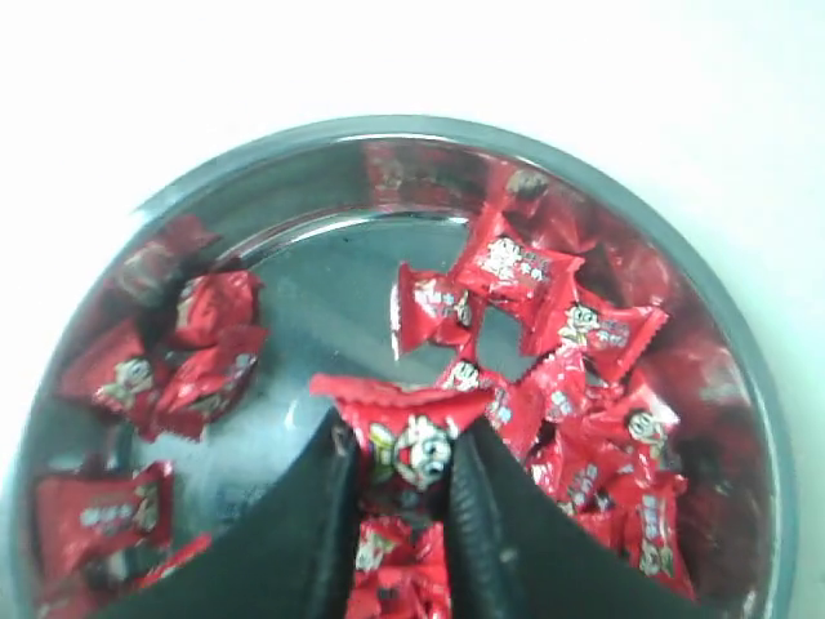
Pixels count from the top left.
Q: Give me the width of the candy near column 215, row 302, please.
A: The estimated width of the candy near column 215, row 302 is 24 millimetres.
